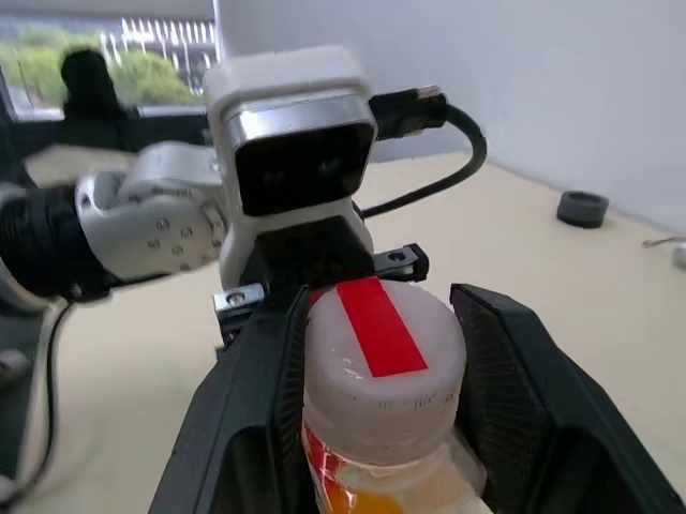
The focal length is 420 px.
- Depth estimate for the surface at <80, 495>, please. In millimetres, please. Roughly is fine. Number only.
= 240
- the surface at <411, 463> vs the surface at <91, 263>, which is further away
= surface at <91, 263>
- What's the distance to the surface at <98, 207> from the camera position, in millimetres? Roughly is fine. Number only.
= 206
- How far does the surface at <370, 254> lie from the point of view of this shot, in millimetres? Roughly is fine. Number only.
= 157
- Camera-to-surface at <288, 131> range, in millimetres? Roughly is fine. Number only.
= 110
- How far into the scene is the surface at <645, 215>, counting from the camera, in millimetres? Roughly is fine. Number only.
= 598
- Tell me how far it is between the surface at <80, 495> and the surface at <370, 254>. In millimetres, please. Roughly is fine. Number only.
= 224
